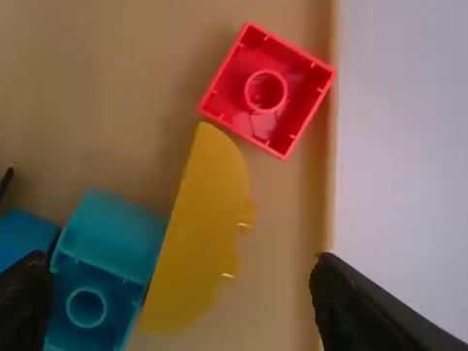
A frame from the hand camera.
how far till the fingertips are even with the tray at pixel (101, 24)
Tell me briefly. About 7.4 cm along the axis.
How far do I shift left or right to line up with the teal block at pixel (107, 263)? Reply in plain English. 2.3 cm left to line up with the teal block at pixel (107, 263).
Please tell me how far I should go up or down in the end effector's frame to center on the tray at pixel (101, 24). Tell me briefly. Offset is 4.8 cm up.
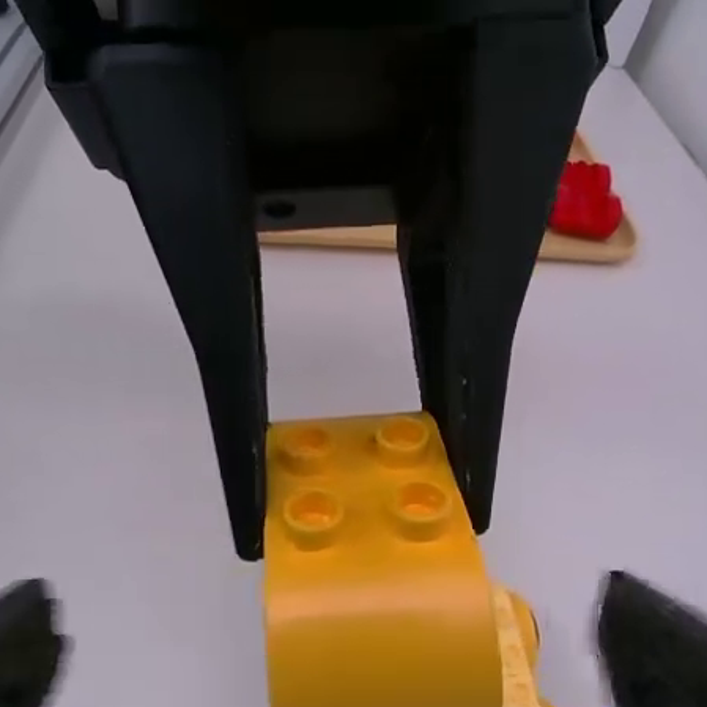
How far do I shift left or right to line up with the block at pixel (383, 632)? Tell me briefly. 0.7 cm right to line up with the block.
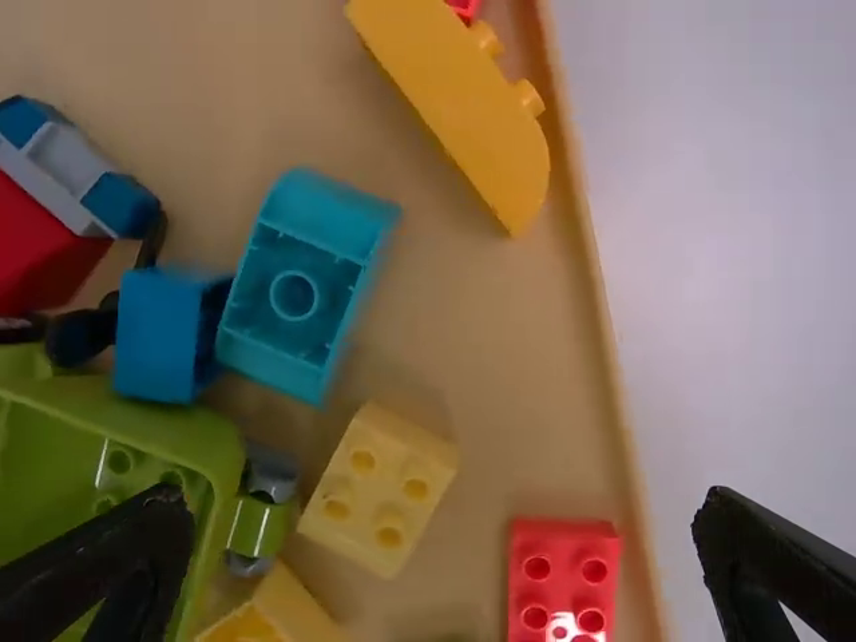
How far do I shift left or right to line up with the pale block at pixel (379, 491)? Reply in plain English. 1.7 cm left to line up with the pale block at pixel (379, 491).
